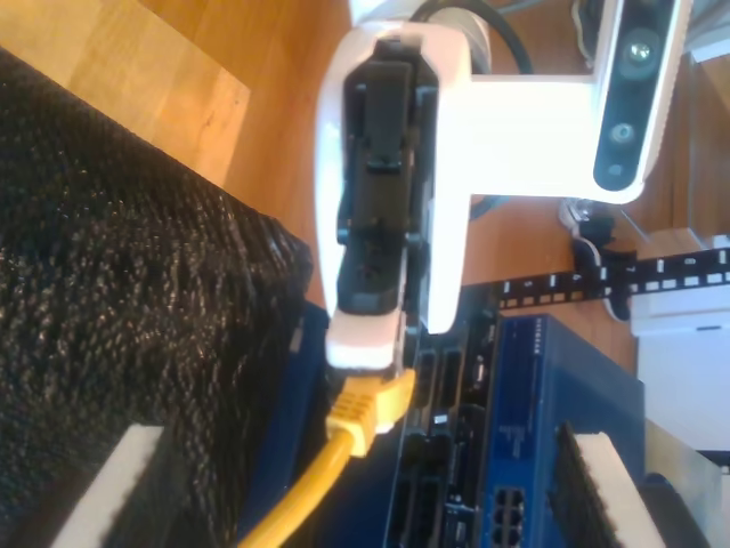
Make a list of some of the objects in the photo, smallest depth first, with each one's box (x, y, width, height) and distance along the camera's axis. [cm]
black perforated metal strip: [490, 249, 240, 60], 51.9 cm
black textured sheet: [0, 48, 311, 498], 53.1 cm

